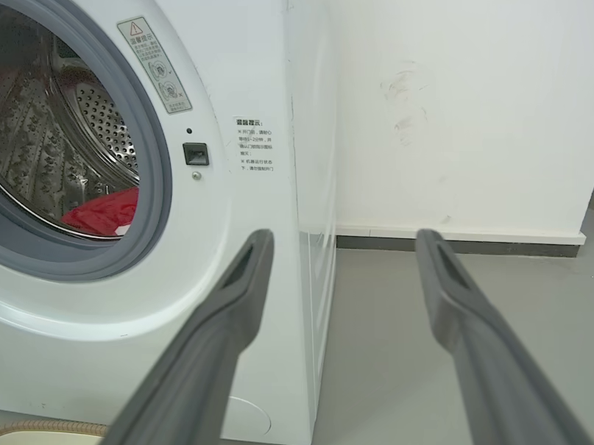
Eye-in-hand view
(1) Can you tell me which is farther away, the clothes at column 98, row 218 or pixel column 459, row 123? Reply in plain English.
Solution: Looks like pixel column 459, row 123.
(2) what's the real distance pixel column 459, row 123 to the clothes at column 98, row 218
(Unit: inches) Reply in plain English.
Solution: 31.0 in or so.
(3) Which is nearer in depth, pixel column 82, row 438 or pixel column 197, row 147? Reply in plain English.
Solution: The closer one is pixel column 197, row 147.
(4) What is the depth separation between pixel column 255, row 276 and pixel column 266, row 6, the farther of the two in inches? Reply in plain English.
Solution: 7.0 in, approximately.
(5) I want to know how far pixel column 159, row 435 is from the camera. (Unit: inches) Reply in plain English.
Solution: Roughly 2.4 in from the viewpoint.
(6) what depth is pixel column 373, row 440 at
(Unit: inches) Reply in plain English.
Solution: 22.5 in from the camera.
